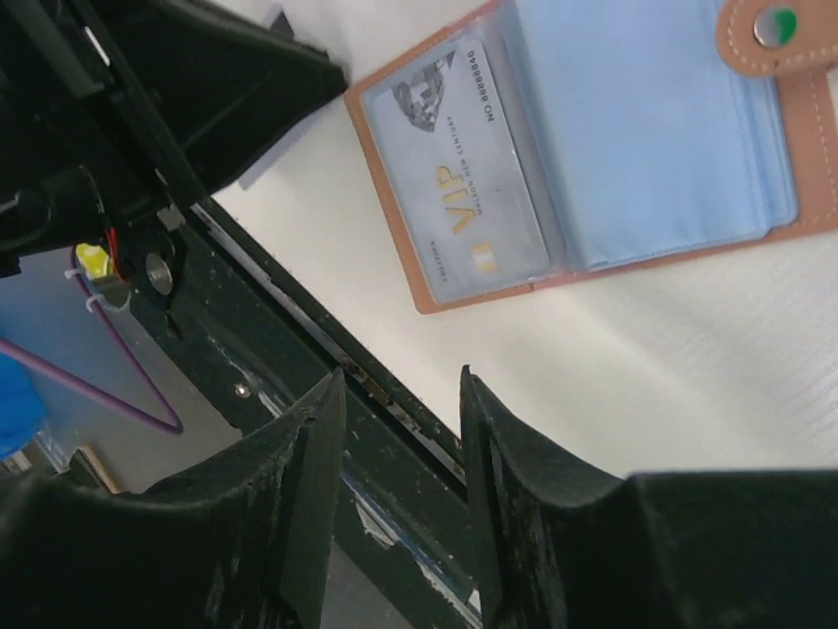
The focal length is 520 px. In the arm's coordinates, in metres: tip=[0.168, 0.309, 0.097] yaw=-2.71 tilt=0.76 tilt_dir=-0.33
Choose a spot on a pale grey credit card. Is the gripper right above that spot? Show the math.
Pale grey credit card: at (437, 121)
Where the gripper would land: (521, 303)
Offset right in the image ≈ -0.034 m
Offset up in the image ≈ 0.071 m
Image right, in the arm's axes = (cos(yaw), sin(yaw)) = (cos(-2.71), sin(-2.71)) = (-0.908, -0.418)
Image up, in the arm's axes = (-sin(yaw), cos(yaw)) = (0.418, -0.908)
Move = offset right · image right + offset up · image up = -0.034 · (-0.908, -0.418) + 0.071 · (0.418, -0.908) = (0.061, -0.050) m
New position = tip + move = (0.168, 0.309) + (0.061, -0.050) = (0.229, 0.259) m
Length of the move = √(0.061² + (-0.050)²) = 0.079 m
Lined up (within 0.02 m)? 0.079 ≥ 0.02, so no
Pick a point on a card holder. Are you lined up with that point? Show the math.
Card holder: at (644, 153)
Where the gripper would land: (521, 303)
Offset right in the image ≈ 0.043 m
Offset up in the image ≈ 0.060 m
Image right, in the arm's axes = (cos(yaw), sin(yaw)) = (cos(-2.71), sin(-2.71)) = (-0.908, -0.418)
Image up, in the arm's axes = (-sin(yaw), cos(yaw)) = (0.418, -0.908)
Move = offset right · image right + offset up · image up = 0.043 · (-0.908, -0.418) + 0.060 · (0.418, -0.908) = (-0.014, -0.072) m
New position = tip + move = (0.168, 0.309) + (-0.014, -0.072) = (0.154, 0.237) m
Length of the move = √((-0.014)² + (-0.072)²) = 0.073 m
Lined up (within 0.02 m)? 0.073 ≥ 0.02, so no
